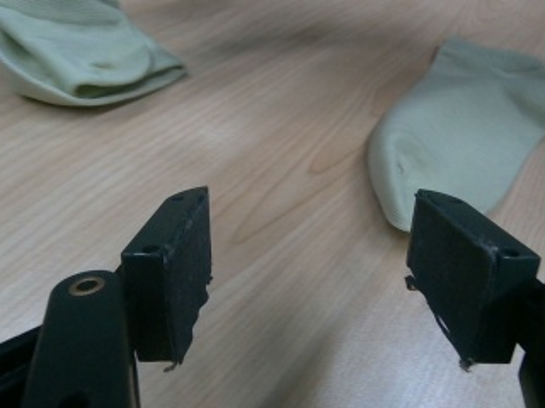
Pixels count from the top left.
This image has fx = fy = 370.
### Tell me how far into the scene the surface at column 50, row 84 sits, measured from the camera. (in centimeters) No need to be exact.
~16 centimeters

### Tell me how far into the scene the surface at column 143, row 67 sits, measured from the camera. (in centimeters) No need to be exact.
~18 centimeters

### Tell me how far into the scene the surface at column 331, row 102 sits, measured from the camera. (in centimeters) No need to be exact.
~20 centimeters

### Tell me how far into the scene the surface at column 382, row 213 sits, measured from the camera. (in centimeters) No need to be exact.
~16 centimeters

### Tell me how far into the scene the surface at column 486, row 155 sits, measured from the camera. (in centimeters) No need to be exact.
~19 centimeters

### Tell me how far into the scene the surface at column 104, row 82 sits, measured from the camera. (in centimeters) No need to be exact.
~16 centimeters

